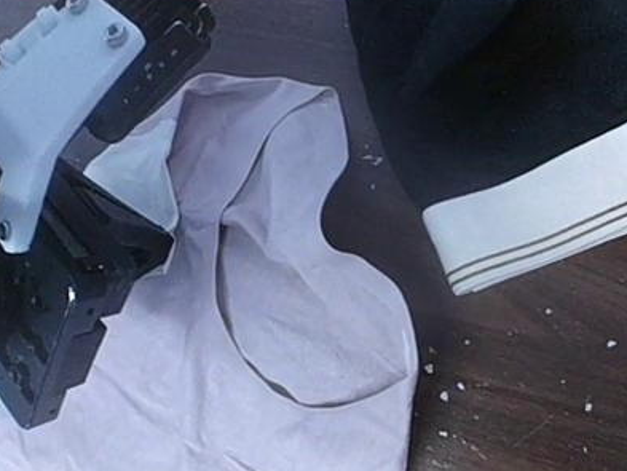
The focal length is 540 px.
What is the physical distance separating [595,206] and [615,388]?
6.9cm

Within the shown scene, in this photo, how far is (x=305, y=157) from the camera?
9.82 inches

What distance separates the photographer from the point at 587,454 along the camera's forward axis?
0.554 feet

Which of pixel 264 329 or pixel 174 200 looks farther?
pixel 174 200

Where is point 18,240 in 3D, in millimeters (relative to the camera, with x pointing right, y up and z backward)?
(-86, -1, -142)

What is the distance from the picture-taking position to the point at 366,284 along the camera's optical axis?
21.9 cm

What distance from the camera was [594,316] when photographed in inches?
7.27

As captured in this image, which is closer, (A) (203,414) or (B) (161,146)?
(A) (203,414)

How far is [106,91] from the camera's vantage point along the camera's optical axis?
14.4 centimetres

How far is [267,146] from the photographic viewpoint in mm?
259

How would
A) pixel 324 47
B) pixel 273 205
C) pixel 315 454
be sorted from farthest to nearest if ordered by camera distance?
pixel 324 47
pixel 273 205
pixel 315 454

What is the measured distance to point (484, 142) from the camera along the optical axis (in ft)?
0.651

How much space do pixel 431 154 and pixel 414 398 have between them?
0.314 ft

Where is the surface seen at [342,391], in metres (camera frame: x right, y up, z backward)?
(0.011, -0.062, -0.208)

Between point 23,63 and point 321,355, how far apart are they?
154 mm

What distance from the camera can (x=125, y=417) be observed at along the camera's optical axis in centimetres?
23.5

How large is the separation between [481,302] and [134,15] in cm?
15.9

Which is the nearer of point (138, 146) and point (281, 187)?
point (281, 187)

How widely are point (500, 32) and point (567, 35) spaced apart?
2.7 cm

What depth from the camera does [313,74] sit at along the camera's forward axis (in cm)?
26.5

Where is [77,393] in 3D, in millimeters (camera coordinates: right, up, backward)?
(-121, -77, -249)

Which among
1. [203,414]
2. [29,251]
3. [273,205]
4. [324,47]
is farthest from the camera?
[324,47]
